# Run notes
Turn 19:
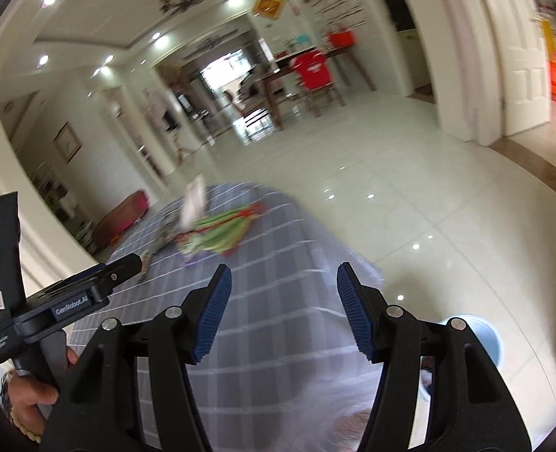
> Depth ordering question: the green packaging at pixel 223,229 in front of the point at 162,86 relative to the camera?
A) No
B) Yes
B)
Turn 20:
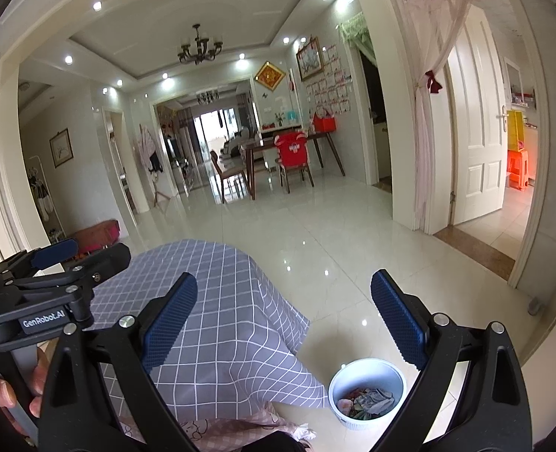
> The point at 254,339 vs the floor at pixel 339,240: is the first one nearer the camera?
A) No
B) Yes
B)
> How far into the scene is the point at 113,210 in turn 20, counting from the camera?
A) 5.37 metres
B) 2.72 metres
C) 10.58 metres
B)
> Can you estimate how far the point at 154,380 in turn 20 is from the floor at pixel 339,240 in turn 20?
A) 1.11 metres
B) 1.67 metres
B)
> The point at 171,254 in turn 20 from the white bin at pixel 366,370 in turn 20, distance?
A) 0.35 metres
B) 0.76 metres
B)
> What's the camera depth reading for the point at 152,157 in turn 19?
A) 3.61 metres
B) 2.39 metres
A)
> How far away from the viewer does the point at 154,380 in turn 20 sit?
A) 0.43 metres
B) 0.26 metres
B)
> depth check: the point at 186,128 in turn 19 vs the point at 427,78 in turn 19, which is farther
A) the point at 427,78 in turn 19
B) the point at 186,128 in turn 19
B)
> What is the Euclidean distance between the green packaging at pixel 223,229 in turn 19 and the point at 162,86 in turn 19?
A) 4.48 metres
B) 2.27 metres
A)
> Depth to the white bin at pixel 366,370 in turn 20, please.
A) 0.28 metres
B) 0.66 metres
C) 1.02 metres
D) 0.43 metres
B)
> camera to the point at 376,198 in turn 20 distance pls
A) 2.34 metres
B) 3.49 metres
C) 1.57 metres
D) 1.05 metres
A)
